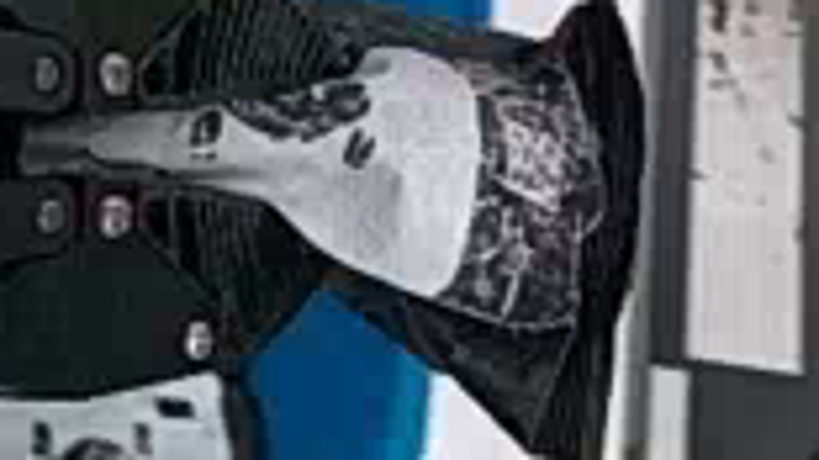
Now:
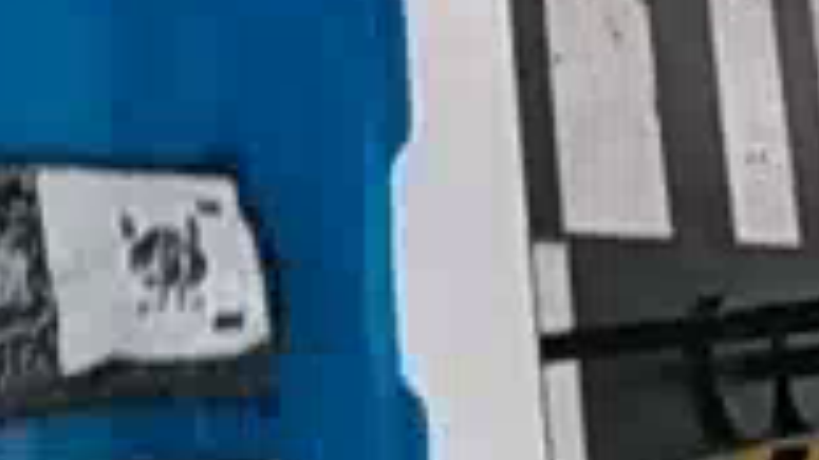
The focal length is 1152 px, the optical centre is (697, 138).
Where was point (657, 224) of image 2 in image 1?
[787, 361]
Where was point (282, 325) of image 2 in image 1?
out of view
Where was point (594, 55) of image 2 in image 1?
[741, 173]
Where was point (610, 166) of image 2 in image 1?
[743, 294]
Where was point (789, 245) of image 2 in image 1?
out of view
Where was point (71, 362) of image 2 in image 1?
out of view
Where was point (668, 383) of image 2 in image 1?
out of view
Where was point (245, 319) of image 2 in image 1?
out of view
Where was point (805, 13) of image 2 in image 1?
out of view
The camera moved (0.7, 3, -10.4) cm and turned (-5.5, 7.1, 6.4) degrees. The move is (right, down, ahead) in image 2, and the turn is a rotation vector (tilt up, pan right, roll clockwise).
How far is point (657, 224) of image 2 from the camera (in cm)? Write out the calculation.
Match in image 1: (787, 361)
Lens distortion: small
Without the rotation = (787, 361) rotated by (5.5, -7.1, -6.4) degrees = (662, 244)
Parallax in y = 244 - 224 = 20 px
Pixels from centre = 244 - 138 = 106 px
Depth = (focal length · move down - pixels from centre · move ahead) / parallax = (1152 · 3 - 106 · (-10.4)) / 20 = (3456 - (-1102.4)) / 20 = 4558.4 / 20 = 227.9 cm
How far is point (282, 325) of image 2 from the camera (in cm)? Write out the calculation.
Match in image 1: out of view, so can't triangulate
Depth ≈ 37.1 cm
